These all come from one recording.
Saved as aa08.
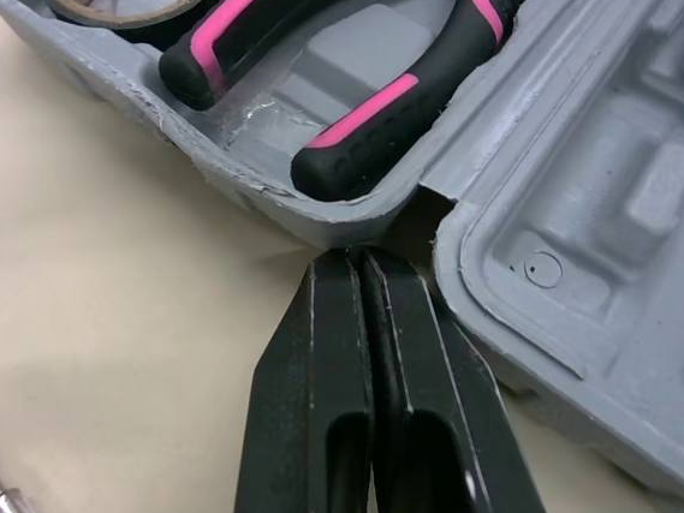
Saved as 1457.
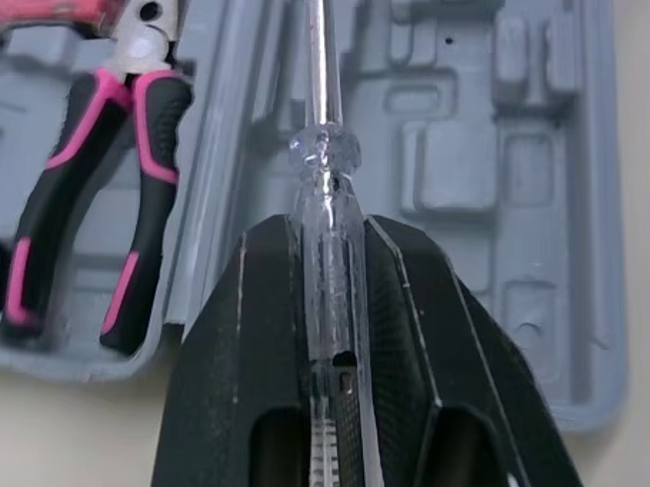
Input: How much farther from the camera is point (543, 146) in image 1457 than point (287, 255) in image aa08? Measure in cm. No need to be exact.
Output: 8 cm.
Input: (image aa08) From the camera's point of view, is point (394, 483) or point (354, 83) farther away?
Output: Point (354, 83).
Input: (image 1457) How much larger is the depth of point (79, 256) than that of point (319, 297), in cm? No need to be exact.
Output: Roughly 12 cm.
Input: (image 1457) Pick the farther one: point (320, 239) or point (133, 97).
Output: Point (133, 97).
